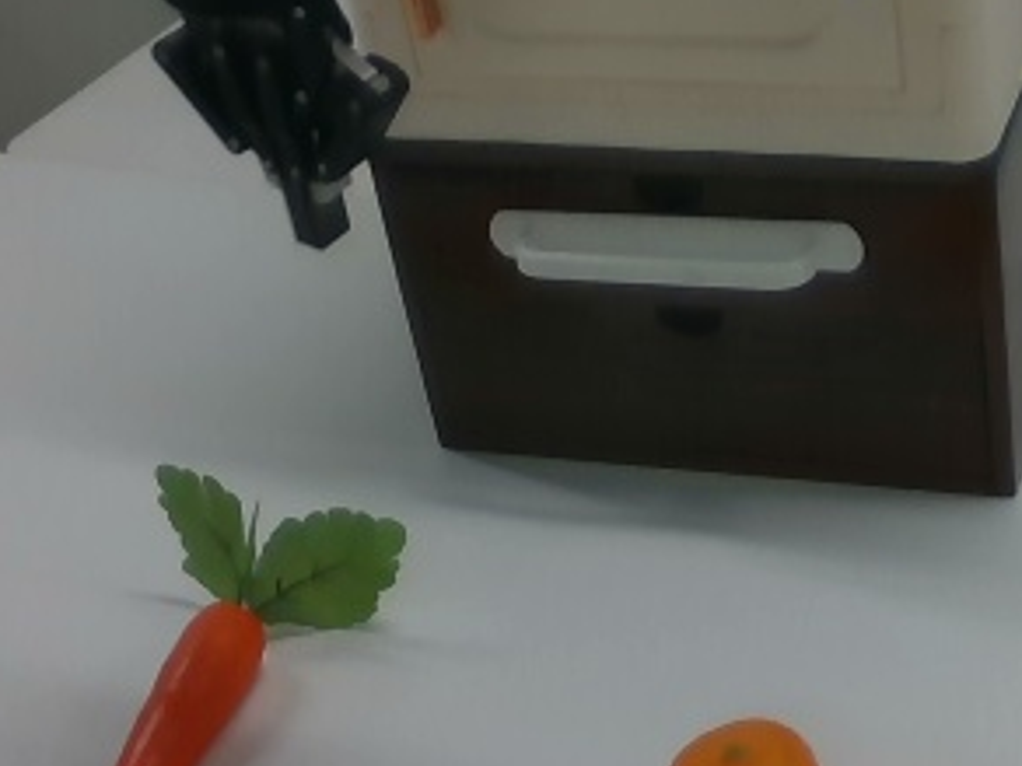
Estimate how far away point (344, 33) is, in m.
0.880
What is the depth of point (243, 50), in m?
0.896
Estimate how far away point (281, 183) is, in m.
0.937
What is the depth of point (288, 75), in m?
0.887
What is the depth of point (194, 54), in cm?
92.9
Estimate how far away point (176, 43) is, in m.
0.926
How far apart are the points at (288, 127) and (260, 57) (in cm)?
3.5
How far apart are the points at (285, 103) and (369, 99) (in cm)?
4.5
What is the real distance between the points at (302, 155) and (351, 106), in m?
0.050
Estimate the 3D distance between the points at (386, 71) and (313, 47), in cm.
3.1
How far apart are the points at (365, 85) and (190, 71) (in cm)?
10.2
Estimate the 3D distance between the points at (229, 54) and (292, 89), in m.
0.030
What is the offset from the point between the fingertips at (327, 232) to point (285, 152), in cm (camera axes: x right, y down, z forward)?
-1.3, -3.4, -2.9
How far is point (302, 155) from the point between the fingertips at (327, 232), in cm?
5.5
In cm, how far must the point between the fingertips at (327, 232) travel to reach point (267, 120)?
6.5
